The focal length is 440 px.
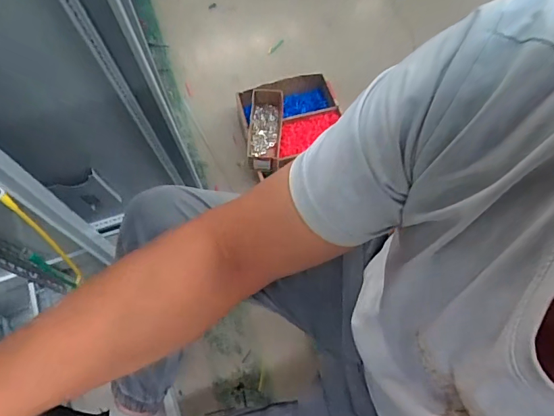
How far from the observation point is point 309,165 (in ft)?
1.09

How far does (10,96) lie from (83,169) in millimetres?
265

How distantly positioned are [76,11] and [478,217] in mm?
522

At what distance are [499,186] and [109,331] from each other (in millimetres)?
273

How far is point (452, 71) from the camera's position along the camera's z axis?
9.94 inches

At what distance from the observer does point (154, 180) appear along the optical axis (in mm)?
1058

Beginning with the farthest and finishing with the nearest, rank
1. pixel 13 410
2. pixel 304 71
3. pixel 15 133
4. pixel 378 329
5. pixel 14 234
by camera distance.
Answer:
1. pixel 304 71
2. pixel 14 234
3. pixel 15 133
4. pixel 378 329
5. pixel 13 410

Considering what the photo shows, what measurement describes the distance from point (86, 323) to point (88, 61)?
44.9 centimetres

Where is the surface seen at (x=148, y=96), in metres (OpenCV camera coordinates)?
(-0.222, -0.192, 0.753)

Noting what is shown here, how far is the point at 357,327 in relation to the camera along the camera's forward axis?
0.49 meters

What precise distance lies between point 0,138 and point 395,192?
742 mm

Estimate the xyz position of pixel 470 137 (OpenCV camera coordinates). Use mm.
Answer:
(110, -40, 247)

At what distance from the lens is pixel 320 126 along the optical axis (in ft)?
4.38

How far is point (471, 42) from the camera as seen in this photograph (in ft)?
0.81

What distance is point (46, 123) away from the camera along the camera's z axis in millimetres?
757

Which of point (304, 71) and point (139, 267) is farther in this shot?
point (304, 71)

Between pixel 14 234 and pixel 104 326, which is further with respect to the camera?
pixel 14 234

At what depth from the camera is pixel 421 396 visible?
13.95 inches

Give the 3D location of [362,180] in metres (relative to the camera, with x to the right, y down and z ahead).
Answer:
(0.060, -0.019, 0.306)

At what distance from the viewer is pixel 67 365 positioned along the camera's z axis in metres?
0.30

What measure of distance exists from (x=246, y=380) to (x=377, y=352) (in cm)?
75.9

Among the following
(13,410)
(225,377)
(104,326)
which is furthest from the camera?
(225,377)
